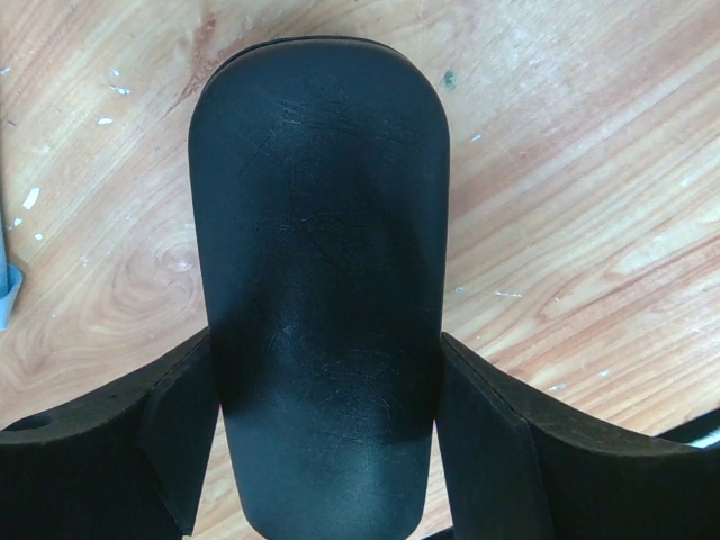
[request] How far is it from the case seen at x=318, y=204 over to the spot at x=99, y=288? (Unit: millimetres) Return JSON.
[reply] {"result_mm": 101}
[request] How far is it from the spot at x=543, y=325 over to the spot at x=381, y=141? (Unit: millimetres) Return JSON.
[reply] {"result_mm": 97}
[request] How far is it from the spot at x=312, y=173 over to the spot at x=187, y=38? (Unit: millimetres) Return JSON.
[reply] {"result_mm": 59}
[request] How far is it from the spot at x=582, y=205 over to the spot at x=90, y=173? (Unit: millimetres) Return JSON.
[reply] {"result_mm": 148}
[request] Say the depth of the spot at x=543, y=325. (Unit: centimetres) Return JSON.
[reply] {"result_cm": 16.7}
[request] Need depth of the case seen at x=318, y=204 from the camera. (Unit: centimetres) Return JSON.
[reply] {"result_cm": 10.6}
